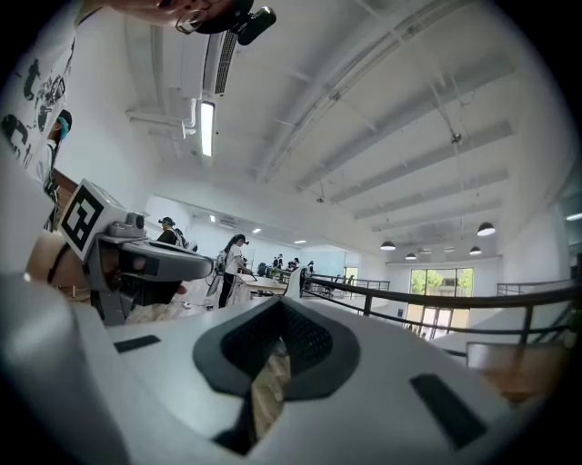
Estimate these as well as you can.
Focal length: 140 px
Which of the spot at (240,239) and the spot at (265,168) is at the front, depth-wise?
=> The spot at (240,239)
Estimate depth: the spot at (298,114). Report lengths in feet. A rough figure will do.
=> Roughly 6 feet
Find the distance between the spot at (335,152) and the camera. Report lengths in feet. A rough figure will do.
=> Roughly 9 feet
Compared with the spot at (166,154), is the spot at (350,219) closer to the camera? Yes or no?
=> No
